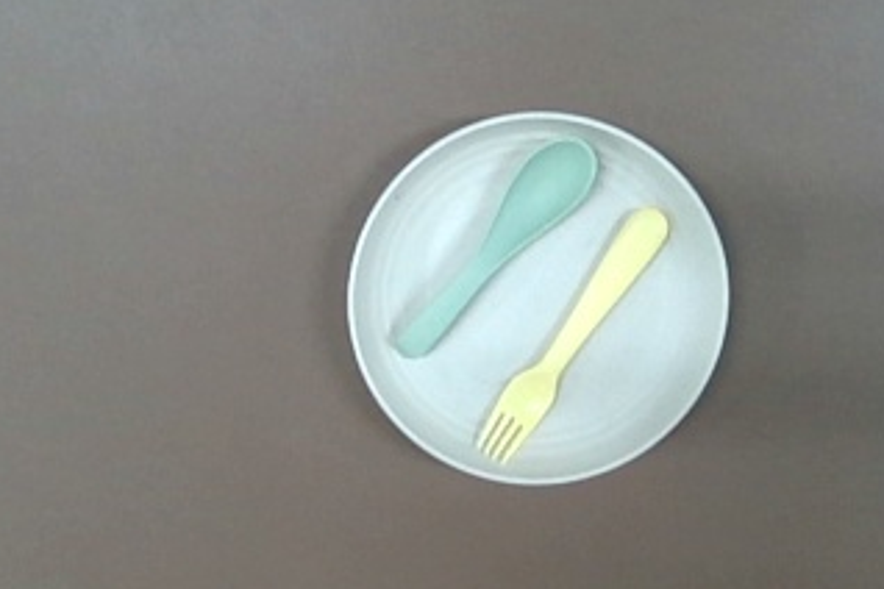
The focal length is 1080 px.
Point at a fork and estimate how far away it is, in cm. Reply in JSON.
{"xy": [571, 334], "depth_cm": 58.3}
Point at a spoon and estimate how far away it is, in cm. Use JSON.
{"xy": [490, 248], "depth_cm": 56.9}
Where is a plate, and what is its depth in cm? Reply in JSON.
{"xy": [663, 373], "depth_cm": 58.7}
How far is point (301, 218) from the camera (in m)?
0.586
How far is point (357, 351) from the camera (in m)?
0.577
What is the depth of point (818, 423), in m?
0.601
